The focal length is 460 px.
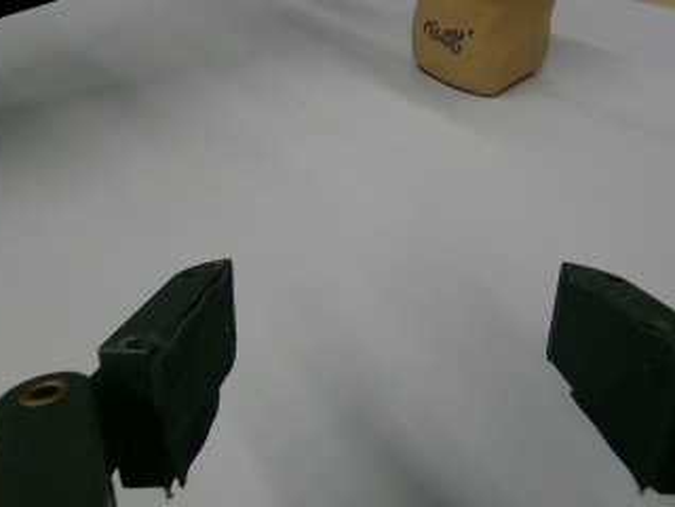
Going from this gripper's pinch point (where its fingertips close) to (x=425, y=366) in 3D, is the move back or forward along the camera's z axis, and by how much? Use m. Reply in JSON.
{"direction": "forward", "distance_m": 0.056}

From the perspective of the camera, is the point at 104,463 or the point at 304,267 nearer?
the point at 104,463

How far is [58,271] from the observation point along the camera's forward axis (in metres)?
0.229

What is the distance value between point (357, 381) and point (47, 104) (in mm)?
337

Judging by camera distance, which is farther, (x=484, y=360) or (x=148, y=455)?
(x=484, y=360)

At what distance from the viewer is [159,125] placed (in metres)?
0.309

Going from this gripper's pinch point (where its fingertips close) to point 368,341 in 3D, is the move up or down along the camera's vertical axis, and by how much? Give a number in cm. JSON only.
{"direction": "down", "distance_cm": 2.8}

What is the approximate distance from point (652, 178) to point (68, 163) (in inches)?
13.09

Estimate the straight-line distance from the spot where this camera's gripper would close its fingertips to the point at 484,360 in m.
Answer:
0.076

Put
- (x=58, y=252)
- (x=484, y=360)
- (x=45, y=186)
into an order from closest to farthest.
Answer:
(x=484, y=360)
(x=58, y=252)
(x=45, y=186)

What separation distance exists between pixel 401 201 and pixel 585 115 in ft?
0.402

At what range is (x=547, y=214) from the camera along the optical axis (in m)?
0.209

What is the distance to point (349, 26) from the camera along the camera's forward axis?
1.225ft

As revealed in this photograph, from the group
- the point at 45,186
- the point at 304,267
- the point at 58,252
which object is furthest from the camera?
the point at 45,186

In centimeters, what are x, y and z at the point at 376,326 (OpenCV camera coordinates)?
(1.6, 2.9, 18.2)

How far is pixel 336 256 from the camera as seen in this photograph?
20.9 centimetres

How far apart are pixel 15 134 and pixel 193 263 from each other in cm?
21.3

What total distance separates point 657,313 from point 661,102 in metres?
0.243

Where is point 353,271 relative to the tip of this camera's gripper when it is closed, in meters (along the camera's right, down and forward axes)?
(-0.004, 0.001, 0.090)

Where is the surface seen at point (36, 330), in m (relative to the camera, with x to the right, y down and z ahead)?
(-0.134, 0.034, 0.206)

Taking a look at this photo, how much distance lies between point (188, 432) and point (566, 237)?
179mm

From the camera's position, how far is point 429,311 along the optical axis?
0.601 feet

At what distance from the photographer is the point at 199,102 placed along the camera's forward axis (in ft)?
1.063

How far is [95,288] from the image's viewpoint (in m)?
0.218

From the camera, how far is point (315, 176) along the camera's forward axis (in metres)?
0.250

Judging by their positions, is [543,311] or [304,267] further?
[304,267]

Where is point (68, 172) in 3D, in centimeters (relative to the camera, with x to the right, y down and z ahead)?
(-16.7, -5.0, 28.7)
